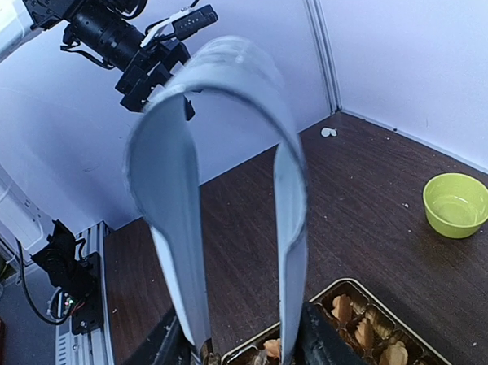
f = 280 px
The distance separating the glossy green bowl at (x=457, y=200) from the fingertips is 42.8 cm.
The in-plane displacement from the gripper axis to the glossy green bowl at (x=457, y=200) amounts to 34.7 cm to the right and 9.7 cm down.
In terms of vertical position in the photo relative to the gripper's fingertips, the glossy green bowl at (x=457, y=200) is further up.
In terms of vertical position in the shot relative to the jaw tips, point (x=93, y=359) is further down.
